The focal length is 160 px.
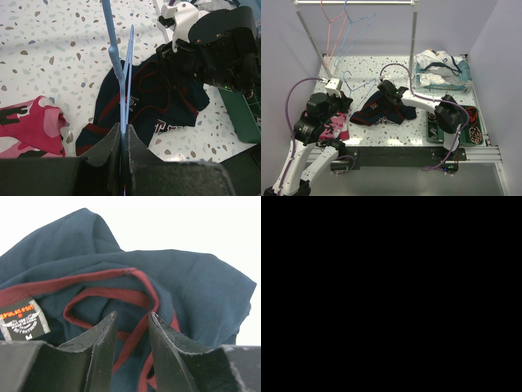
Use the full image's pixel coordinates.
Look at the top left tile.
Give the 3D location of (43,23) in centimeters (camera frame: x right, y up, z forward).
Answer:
(-26.9, 22.7, 47.1)

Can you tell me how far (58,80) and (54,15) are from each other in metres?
0.22

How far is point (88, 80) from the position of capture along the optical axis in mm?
447

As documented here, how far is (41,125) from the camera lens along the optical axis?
0.33m

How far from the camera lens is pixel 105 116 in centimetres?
37.5

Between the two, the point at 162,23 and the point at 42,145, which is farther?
the point at 42,145

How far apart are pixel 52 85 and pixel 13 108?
10.7 cm

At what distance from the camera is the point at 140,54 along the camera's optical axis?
51.5cm

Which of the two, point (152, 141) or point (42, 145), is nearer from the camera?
point (42, 145)

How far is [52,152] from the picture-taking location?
33.8 cm

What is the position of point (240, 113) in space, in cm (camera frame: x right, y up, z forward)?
(32.0, -4.4, 46.9)

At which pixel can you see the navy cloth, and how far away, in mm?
[142, 102], 408 mm

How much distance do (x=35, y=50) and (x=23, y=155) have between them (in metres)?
0.28

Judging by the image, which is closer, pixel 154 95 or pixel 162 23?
pixel 162 23

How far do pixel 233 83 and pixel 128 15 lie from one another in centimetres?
45.0

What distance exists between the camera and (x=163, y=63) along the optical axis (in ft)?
1.02

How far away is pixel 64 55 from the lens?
0.46m

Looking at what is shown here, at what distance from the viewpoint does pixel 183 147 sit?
44.8 centimetres
